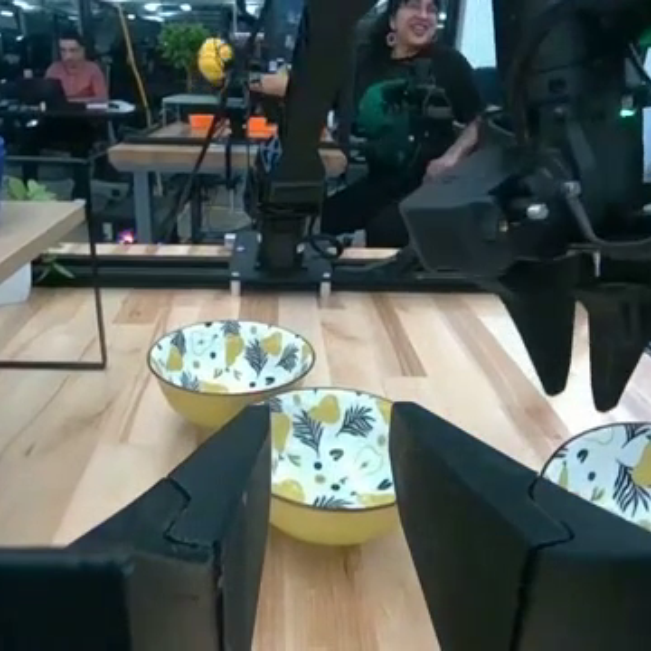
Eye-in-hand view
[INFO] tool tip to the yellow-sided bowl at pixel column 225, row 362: 37.7cm
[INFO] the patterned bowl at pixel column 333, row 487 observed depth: 36.8cm
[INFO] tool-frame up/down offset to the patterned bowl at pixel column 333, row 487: Down 16.3cm
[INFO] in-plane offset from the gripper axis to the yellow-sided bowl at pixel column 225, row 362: Left 5.8cm and down 13.4cm
